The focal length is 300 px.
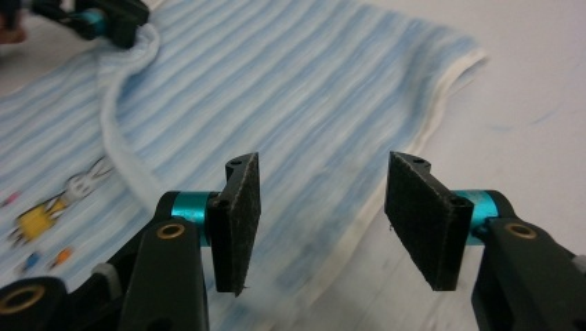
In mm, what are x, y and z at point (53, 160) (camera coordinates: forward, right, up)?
(186, -149, 3)

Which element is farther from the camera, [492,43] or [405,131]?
[492,43]

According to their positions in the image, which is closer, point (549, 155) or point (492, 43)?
point (549, 155)

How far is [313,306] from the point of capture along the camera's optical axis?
0.403 ft

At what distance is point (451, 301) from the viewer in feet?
0.387

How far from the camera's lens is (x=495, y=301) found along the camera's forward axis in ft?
0.202

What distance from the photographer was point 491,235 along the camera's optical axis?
6.6cm

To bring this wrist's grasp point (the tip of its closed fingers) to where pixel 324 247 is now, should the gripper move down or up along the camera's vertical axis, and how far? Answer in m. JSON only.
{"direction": "down", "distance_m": 0.031}

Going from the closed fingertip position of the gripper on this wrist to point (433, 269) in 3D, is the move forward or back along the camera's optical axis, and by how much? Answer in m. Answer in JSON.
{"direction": "back", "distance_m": 0.039}

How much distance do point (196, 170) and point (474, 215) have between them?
0.137m

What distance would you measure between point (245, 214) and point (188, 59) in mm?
184

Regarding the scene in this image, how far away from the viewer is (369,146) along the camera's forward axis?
0.535 feet

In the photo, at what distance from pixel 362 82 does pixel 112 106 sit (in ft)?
0.546

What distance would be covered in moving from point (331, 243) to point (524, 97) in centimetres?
14.0

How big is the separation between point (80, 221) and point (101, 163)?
38mm

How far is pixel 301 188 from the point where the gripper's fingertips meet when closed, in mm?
42

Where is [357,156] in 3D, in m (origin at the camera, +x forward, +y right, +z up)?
(0.161, 0.035, 0.005)

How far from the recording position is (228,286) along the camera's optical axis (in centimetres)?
7.3

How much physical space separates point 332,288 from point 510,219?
0.250ft

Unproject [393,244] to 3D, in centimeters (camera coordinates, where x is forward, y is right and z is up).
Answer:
(13.3, 4.5, -3.5)

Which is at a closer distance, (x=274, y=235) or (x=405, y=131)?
(x=274, y=235)

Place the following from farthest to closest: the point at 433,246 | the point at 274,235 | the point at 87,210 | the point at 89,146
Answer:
the point at 89,146, the point at 87,210, the point at 274,235, the point at 433,246

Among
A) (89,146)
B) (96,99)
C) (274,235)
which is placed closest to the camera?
(274,235)

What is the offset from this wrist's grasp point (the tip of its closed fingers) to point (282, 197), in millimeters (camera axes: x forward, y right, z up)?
(40, -14, -10)

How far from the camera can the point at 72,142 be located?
0.193m

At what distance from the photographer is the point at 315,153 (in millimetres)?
165

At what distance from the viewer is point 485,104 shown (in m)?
0.170
